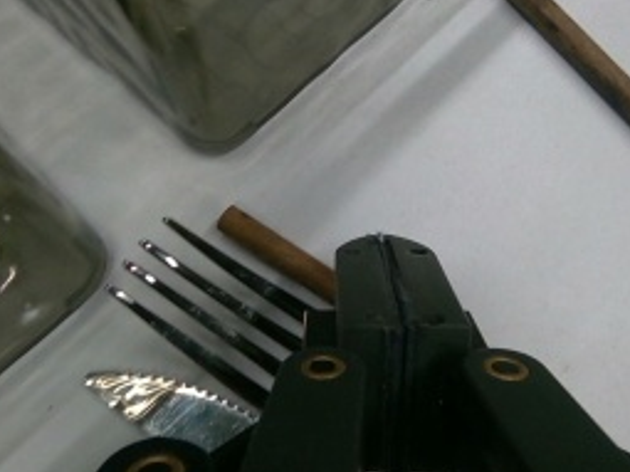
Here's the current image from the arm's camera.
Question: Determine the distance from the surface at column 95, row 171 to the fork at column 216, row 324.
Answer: The fork at column 216, row 324 lies at a distance from the surface at column 95, row 171 of about 51 millimetres.

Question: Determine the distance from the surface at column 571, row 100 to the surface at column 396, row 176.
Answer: The surface at column 396, row 176 lies at a distance from the surface at column 571, row 100 of about 52 millimetres.

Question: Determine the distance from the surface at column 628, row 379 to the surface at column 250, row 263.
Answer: The surface at column 250, row 263 lies at a distance from the surface at column 628, row 379 of about 87 millimetres.

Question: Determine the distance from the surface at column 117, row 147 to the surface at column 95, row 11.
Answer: The surface at column 95, row 11 lies at a distance from the surface at column 117, row 147 of about 38 millimetres.

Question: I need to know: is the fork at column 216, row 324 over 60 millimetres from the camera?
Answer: yep

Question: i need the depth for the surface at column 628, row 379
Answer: Relative to the camera, the surface at column 628, row 379 sits at a depth of 113 millimetres.

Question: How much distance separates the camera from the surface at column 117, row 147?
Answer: The depth at the surface at column 117, row 147 is 136 millimetres.

